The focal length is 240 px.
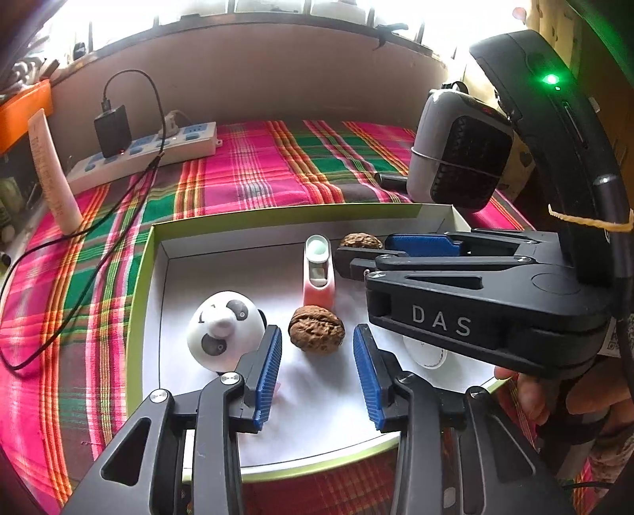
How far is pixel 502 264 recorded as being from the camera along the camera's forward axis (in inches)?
2.74

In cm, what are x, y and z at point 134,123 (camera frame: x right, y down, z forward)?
(-33.3, -26.7, 29.1)

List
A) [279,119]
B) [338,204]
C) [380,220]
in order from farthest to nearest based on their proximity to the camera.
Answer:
[279,119], [380,220], [338,204]

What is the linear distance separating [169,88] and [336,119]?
1.070 feet

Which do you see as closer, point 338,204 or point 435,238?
point 435,238

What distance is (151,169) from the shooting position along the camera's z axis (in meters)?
0.237

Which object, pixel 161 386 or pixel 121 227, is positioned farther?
pixel 121 227

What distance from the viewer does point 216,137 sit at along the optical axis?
30.6cm

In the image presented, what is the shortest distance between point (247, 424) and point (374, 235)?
16.6 centimetres

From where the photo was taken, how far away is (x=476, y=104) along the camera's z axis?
148 mm

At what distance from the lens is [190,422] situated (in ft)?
0.204

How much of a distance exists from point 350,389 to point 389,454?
4.6cm

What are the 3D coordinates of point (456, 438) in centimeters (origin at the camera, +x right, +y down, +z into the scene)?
(4.8, 5.8, 5.8)

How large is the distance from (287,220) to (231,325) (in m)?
0.080

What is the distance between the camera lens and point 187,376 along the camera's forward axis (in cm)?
11.2

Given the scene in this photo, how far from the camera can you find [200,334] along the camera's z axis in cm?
10.9

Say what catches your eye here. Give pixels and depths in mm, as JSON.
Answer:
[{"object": "brown wrinkled walnut", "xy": [316, 328], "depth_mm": 119}]

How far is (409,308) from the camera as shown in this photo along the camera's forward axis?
0.071 meters
